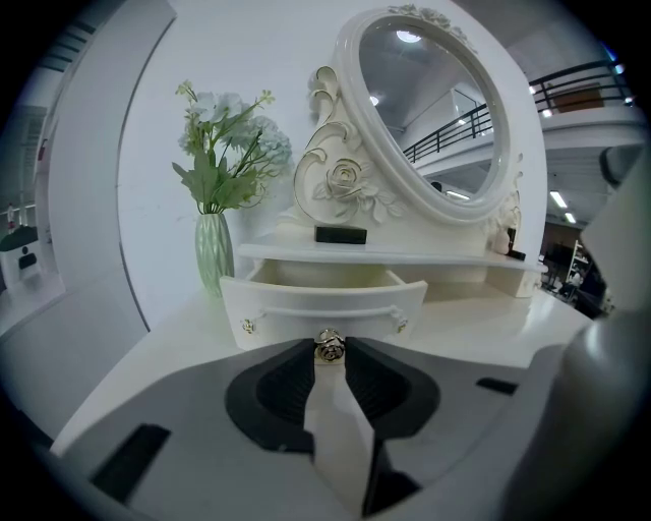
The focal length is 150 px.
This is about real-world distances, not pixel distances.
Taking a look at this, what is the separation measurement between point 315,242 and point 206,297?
0.192m

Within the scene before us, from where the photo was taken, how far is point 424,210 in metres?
0.258

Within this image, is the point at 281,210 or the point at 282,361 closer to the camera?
the point at 282,361

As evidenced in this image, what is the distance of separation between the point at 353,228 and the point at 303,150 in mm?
170

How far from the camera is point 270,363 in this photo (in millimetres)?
64

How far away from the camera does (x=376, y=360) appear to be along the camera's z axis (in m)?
0.068

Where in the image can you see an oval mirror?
(431, 111)

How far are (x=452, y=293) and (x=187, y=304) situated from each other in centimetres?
46.8

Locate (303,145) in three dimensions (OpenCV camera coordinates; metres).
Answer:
(-0.041, -0.198, 0.221)

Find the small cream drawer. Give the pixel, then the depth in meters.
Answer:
[322,300], 0.104 meters

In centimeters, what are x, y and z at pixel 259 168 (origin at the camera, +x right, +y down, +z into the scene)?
(-9.1, -12.4, 17.6)

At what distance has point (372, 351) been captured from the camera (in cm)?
7.8

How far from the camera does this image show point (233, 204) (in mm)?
187

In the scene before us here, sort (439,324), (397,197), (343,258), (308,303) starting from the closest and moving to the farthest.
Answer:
(308,303)
(343,258)
(439,324)
(397,197)

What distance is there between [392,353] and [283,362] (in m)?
0.058

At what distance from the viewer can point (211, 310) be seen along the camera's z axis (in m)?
0.175

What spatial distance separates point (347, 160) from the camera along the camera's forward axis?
0.730 ft

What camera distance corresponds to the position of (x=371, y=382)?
70 mm

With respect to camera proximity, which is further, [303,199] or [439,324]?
[303,199]
